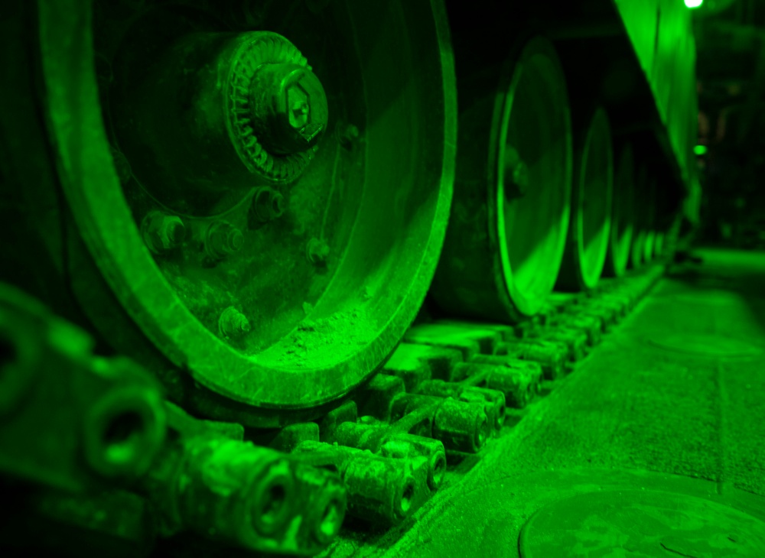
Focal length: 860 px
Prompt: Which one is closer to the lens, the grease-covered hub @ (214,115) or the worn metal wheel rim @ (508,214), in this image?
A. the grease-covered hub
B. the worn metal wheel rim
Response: A

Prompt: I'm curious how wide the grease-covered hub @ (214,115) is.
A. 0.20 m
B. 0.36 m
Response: A

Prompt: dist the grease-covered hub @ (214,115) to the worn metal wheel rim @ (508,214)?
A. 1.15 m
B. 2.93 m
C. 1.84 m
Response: A

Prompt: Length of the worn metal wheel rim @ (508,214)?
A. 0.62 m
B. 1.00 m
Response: A

